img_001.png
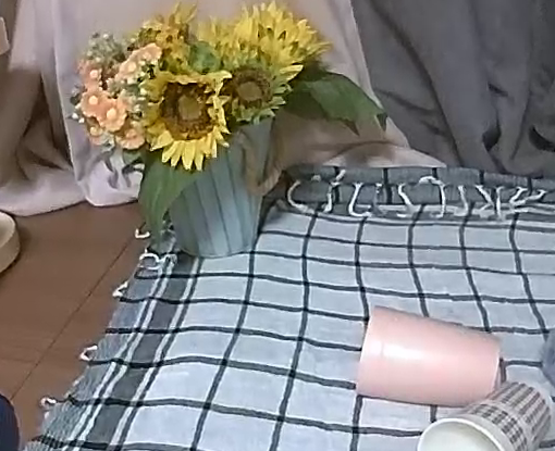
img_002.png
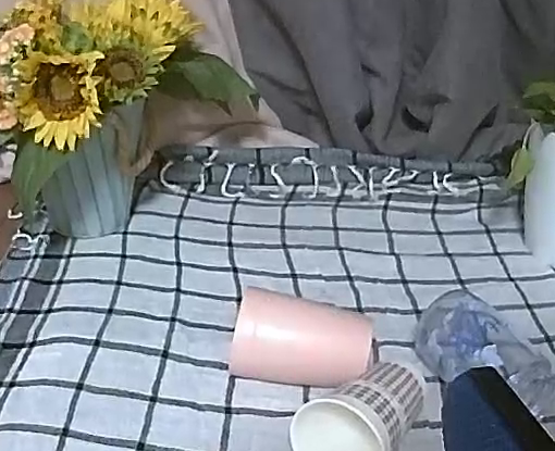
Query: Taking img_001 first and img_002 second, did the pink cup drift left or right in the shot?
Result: Left
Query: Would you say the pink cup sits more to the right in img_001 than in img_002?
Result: Yes
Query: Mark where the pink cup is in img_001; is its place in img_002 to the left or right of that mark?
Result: Left
